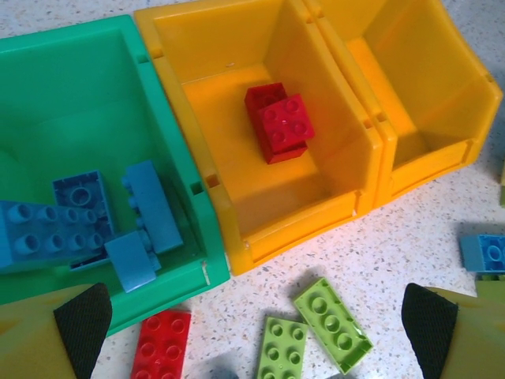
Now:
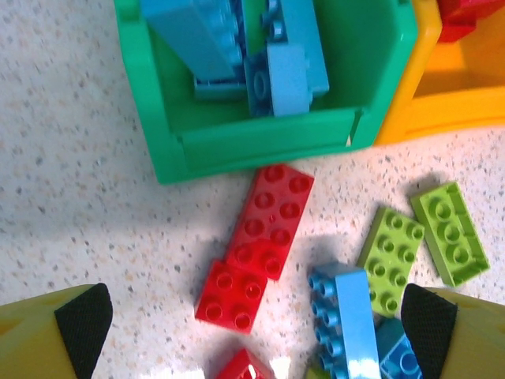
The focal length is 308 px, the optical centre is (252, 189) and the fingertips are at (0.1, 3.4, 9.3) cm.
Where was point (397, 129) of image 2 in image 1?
[244, 262]
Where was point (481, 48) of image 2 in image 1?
[321, 157]
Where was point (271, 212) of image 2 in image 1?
[155, 356]
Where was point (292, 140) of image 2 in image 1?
[154, 298]
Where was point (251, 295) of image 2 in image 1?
out of view
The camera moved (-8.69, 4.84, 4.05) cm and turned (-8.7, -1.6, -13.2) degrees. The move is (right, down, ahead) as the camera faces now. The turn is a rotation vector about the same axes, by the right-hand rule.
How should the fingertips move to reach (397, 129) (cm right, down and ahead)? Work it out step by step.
Match in image 1: (244, 262)
Lens distortion: small
With the camera's turn undone = (244, 262) rotated by (8.7, 1.6, 13.2) degrees = (242, 212)
Shift in x = 242 − 397 = -155 px
Pixels from centre = 242 − 252 = -10 px
Depth = (focal length × move right − pixels from centre × move ahead) / shift = (308 × (-8.69) − (-10) × 4.05) / (-155) = (-2676.52 − (-40.5)) / (-155) = -2636.02 / (-155) = 17.0 cm
Right of the camera = (x − centre x) × depth / focal length = (397 − 252) × 17.0 / 308 = 8.0 cm
Down from the camera = (y − centre y) × depth / focal length = (129 − 189) × 17.0 / 308 = -3.3 cm
Offset = (right, down, depth) − fingertips = (8.0, -3.3, 17.0) − (0.1, 3.4, 9.3) = (7.9, -6.7, 7.7) cm
Between the fingers? no
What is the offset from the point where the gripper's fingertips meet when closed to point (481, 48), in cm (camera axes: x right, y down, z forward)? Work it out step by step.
Match in image 1: (321, 157)
Lens distortion: small
With the camera's turn undone = (321, 157) rotated by (8.7, 1.6, 13.2) degrees = (343, 127)
Shift in x = 343 − 481 = -138 px
Pixels from centre = 343 − 252 = 91 px
Depth = (focal length × move right − pixels from centre × move ahead) / shift = (308 × (-8.69) − 91 × 4.05) / (-138) = (-2676.52 − 368.55) / (-138) = -3045.07 / (-138) = 22.1 cm
Right of the camera ≈ 16.7 cm
Down from the camera ≈ -10.2 cm
Offset = (right, down, depth) − fingertips = (16.7, -10.2, 22.1) − (0.1, 3.4, 9.3) = (16.6, -13.6, 12.8) cm
Between the fingers? no
